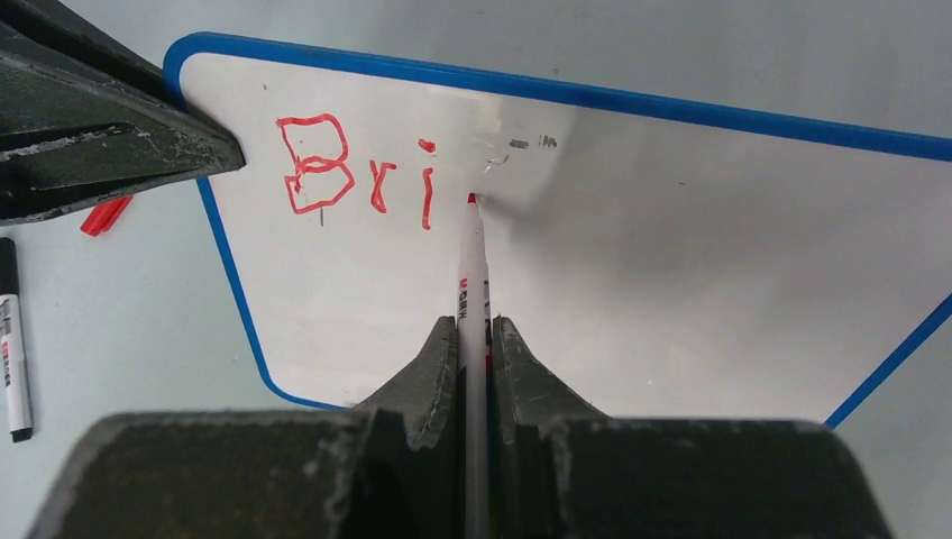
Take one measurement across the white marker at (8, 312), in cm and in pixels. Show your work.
Physical size ≈ 13.8 cm
Edges: (2, 238), (21, 441)
Apparent size = sqrt((21 - 2)^2 + (441 - 238)^2) = 204 px
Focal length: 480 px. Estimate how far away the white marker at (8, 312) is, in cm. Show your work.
Distance from the camera = focal length * physical size / apparent size = 480 * 13.8 / 204 = 32.5 cm
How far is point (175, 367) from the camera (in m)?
0.318
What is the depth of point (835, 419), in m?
0.220
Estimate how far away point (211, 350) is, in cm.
31.9
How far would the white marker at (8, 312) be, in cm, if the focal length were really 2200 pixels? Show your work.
Distance from the camera = focal length * physical size / apparent size = 2200 * 13.8 / 204 = 148.8 cm
